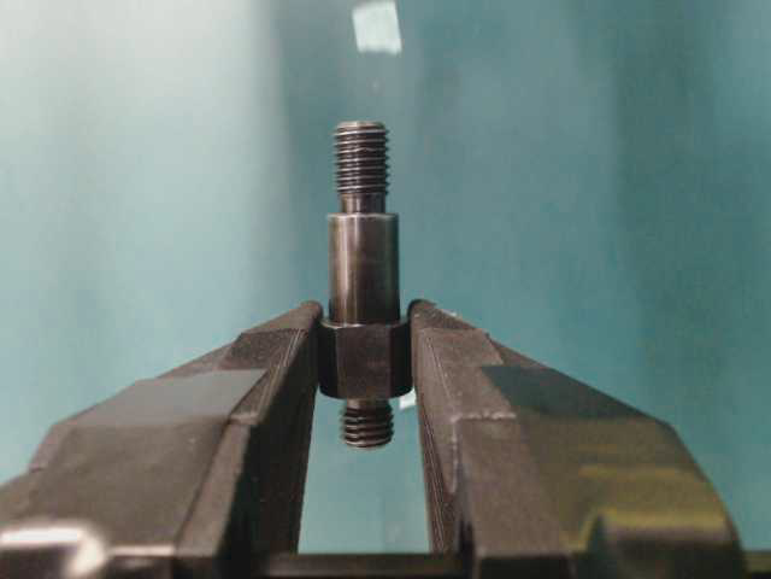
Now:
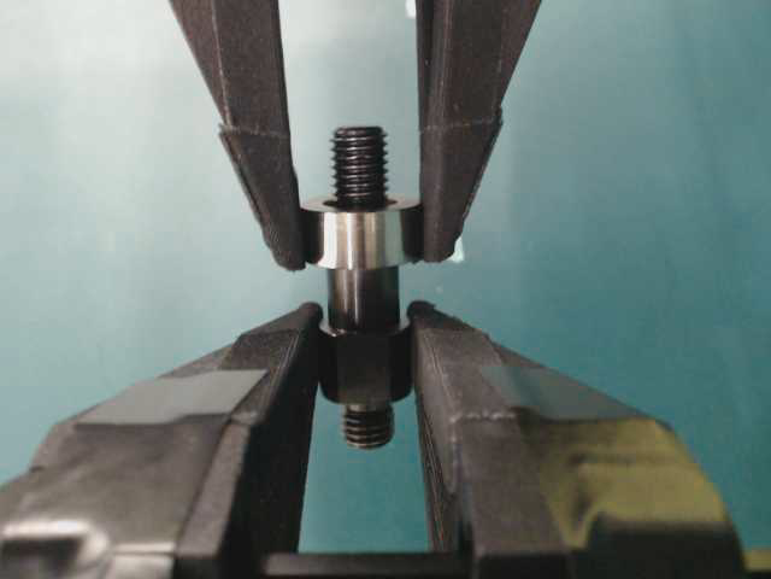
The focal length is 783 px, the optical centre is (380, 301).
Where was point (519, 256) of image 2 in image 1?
[506, 166]
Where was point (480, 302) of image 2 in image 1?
[464, 220]
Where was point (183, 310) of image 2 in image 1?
[147, 237]
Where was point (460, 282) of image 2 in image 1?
[443, 198]
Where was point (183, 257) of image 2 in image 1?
[141, 177]
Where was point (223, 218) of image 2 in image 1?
[180, 130]
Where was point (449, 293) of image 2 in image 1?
[432, 211]
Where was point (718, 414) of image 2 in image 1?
[707, 334]
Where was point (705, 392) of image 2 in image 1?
[695, 312]
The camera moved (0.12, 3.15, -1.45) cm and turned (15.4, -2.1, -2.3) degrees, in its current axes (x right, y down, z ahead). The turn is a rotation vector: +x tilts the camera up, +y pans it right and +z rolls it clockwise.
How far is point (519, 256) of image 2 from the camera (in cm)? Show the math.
In image 1: (506, 166)
Lens distortion: small
Corrected for the turn = (506, 166) rotated by (-15.4, 2.1, 2.3) degrees = (536, 384)
Parallax in y = 384 - 256 = 128 px
Pixels from centre = 384 - 301 = 83 px
Depth = (focal length · move down - pixels from centre · move ahead) / parallax = (783 · 3.15 - 83 · (-1.45)) / 128 = (2466.45 - (-120.35)) / 128 = 2586.8 / 128 = 20.2 cm
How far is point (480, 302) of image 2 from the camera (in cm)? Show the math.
In image 1: (464, 220)
Lens distortion: small
Corrected for the turn = (464, 220) rotated by (-15.4, 2.1, 2.3) degrees = (493, 436)
Parallax in y = 436 - 302 = 134 px
Pixels from centre = 436 - 301 = 135 px
Depth = (focal length · move down - pixels from centre · move ahead) / parallax = (783 · 3.15 - 135 · (-1.45)) / 134 = (2466.45 - (-195.75)) / 134 = 2662.2 / 134 = 19.9 cm
